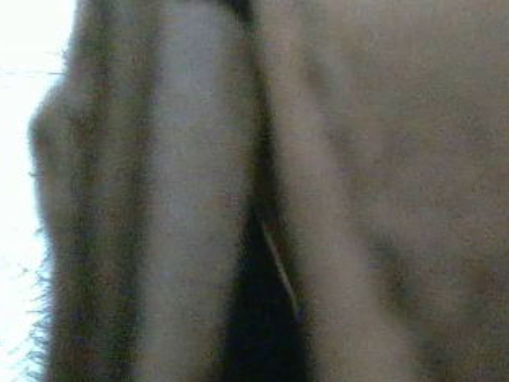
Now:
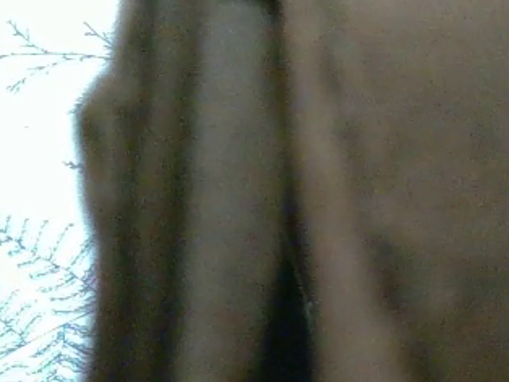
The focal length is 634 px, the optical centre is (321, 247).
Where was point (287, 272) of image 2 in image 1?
[240, 262]
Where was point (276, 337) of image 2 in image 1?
[231, 323]
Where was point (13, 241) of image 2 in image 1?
out of view
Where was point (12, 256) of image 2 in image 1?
out of view
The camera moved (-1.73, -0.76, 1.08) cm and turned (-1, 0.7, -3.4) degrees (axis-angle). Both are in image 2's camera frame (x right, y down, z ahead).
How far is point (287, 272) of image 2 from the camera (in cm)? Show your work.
In image 1: (240, 262)
Lens distortion: small
With the camera's turn undone = (240, 262) rotated by (1, -0.7, 3.4) degrees = (232, 246)
Disparity in x = 232 - 287 = -55 px
Pixels from centre = 232 - 321 = -89 px
Depth = (focal length * move right - pixels from centre * move ahead) / disparity = (634 * (-1.73) - (-89) * 1.08) / (-55) = (-1096.82 - (-96.12)) / (-55) = -1000.7 / (-55) = 18.2 cm
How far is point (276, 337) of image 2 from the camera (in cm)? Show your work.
In image 1: (231, 323)
Lens distortion: small
With the camera's turn undone = (231, 323) rotated by (1, -0.7, 3.4) degrees = (219, 306)
Disparity in x = 219 - 276 = -57 px
Pixels from centre = 219 - 321 = -102 px
Depth = (focal length * move right - pixels from centre * move ahead) / disparity = (634 * (-1.73) - (-102) * 1.08) / (-57) = (-1096.82 - (-110.16)) / (-57) = -986.66 / (-57) = 17.3 cm
